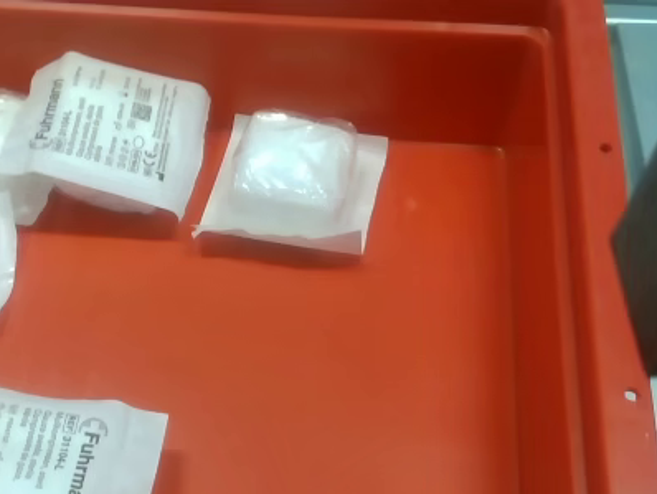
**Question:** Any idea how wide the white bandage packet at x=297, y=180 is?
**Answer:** 70 mm

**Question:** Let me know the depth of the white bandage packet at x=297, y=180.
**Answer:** 420 mm

